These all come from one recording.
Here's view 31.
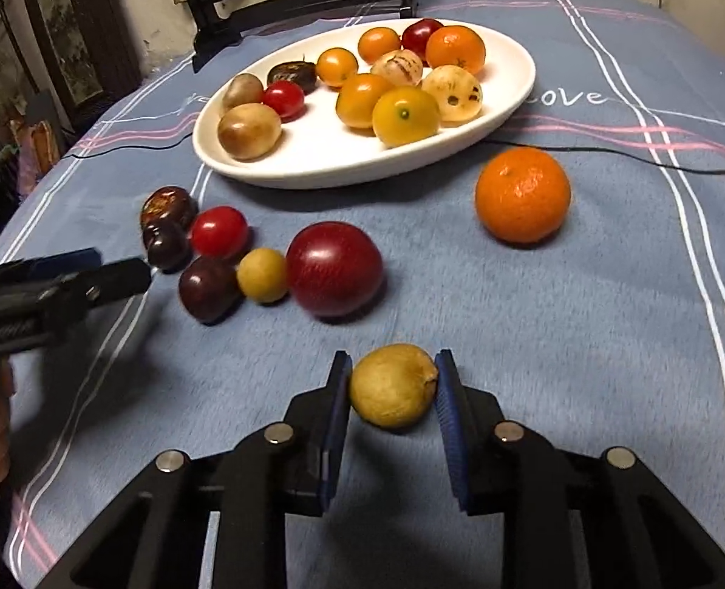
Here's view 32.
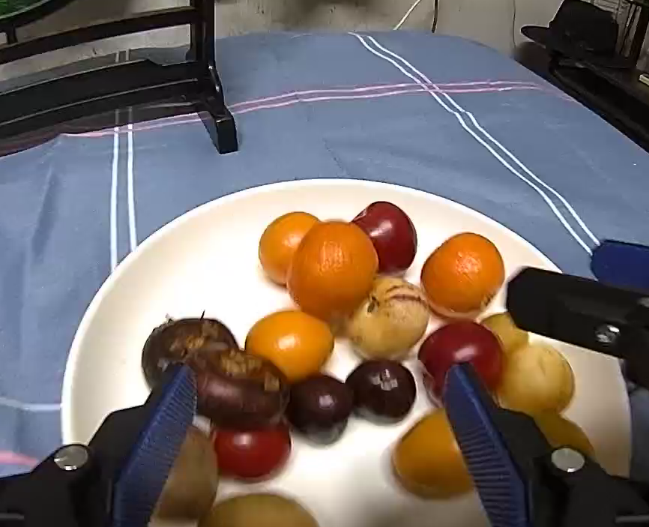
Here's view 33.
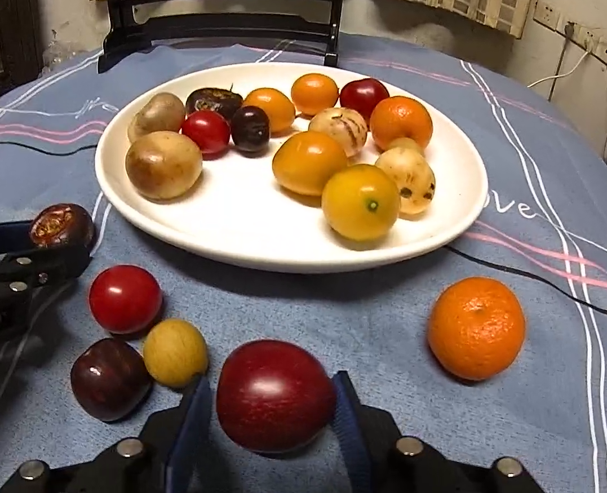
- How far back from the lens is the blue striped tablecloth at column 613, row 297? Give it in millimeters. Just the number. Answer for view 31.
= 131
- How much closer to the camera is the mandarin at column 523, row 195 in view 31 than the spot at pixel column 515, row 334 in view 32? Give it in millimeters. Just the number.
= 64
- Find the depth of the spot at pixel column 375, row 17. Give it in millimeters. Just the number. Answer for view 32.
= 1029
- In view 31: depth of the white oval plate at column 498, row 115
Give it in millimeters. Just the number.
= 166
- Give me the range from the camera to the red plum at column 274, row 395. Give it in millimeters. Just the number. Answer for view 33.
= 94
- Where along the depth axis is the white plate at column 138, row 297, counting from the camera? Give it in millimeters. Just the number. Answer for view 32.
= 214
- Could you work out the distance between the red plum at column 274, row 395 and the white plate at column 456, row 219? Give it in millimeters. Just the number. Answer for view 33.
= 129
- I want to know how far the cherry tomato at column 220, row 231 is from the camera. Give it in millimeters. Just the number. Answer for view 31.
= 182
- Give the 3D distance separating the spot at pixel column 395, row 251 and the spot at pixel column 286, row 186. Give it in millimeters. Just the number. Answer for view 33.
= 81
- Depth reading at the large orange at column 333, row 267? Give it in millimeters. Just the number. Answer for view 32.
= 199
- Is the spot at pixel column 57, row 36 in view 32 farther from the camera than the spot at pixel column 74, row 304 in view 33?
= yes
